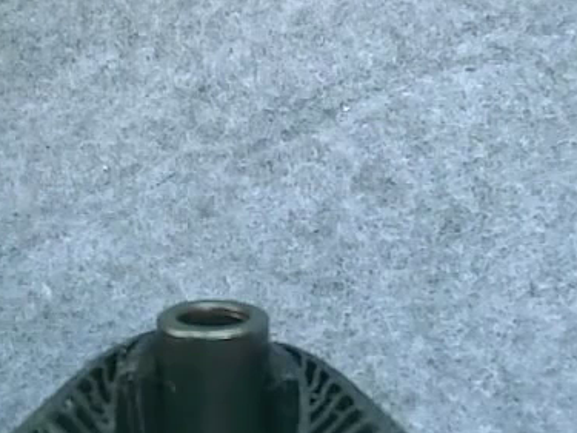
> Say how far the spot at pixel (46, 328) is from the spot at pixel (119, 369). (in mm) Roughly is fine.
72 millimeters.
> What distance is the spot at pixel (234, 315) from the camera at, in mm? Roughly is fine.
120 millimeters.
> How far back from the lens is the spot at pixel (223, 295), in mm? Roughly is fine.
172 millimeters.
> Estimate depth: the spot at pixel (46, 328). (in mm) Roughly is fine.
179 millimeters.
> Tell which is farther away: the spot at pixel (442, 419) or the spot at pixel (183, 422).
The spot at pixel (442, 419).
> closer one? the spot at pixel (119, 369) / the spot at pixel (479, 179)
The spot at pixel (119, 369).
